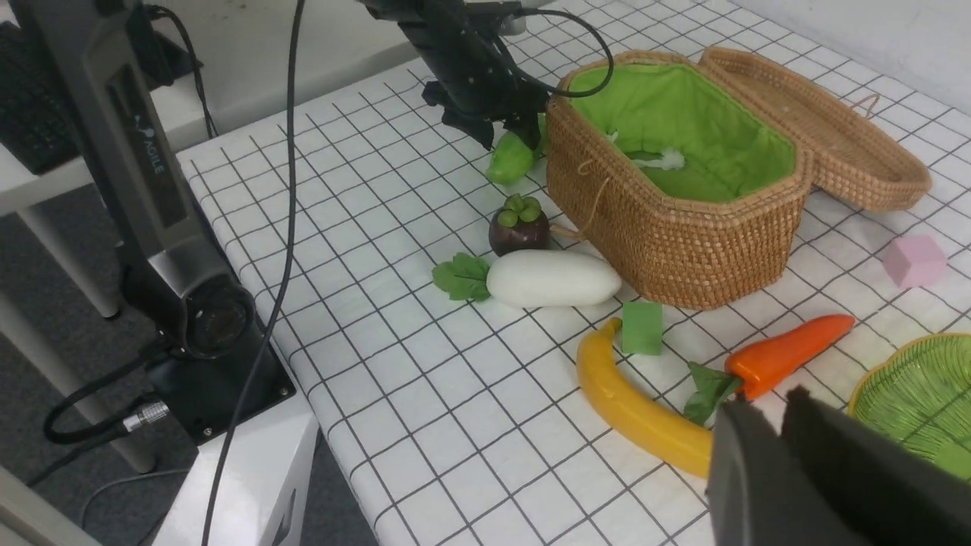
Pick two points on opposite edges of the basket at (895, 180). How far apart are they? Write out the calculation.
Actual size: about 28.2 cm
Edge pixels: (709, 48), (912, 207)
Size in pixels = sqrt((912 - 709)^2 + (207 - 48)^2) = 258 px
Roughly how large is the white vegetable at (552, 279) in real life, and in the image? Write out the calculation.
Actual size: about 12.8 cm
Edge pixels: (487, 279), (620, 279)
Size in pixels = 620 - 487 = 133 px
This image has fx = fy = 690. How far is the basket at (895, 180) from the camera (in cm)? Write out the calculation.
Depth = focal length * actual size / size in pixels = 690 * 28.2 / 258 = 75.4 cm
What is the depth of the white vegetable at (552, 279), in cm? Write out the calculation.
Depth = focal length * actual size / size in pixels = 690 * 12.8 / 133 = 66.4 cm
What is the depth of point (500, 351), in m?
0.643
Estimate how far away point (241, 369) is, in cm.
59.2
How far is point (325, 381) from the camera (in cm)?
63.6
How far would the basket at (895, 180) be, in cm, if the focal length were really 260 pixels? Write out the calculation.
Depth = focal length * actual size / size in pixels = 260 * 28.2 / 258 = 28.4 cm
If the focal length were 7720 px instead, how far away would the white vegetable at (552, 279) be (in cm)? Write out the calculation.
Depth = focal length * actual size / size in pixels = 7720 * 12.8 / 133 = 743.0 cm
